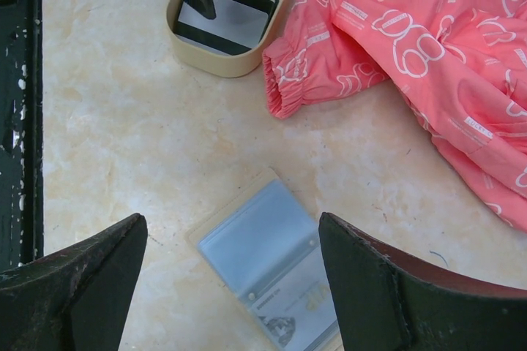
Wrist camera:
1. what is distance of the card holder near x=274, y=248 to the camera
0.283 m.
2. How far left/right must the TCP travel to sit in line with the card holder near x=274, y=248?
0.034 m right.
